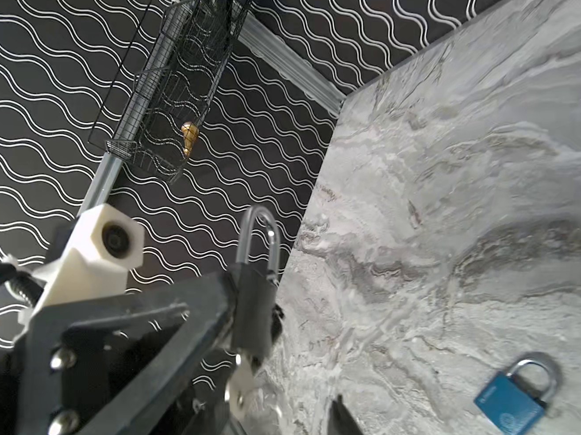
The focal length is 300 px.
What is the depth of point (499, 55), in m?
0.383
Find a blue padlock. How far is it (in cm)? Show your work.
Location: (509, 407)
Edge pixels: (493, 423), (553, 361)
Span in the image = √((553 − 493)² + (423 − 361)²) = 86 px
Physical span ≈ 6.6 cm
Distance from the camera = focal length × physical span / span in the image = 300 × 6.6 / 86 = 23.0 cm
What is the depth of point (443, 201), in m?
0.375
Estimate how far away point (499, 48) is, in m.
0.386
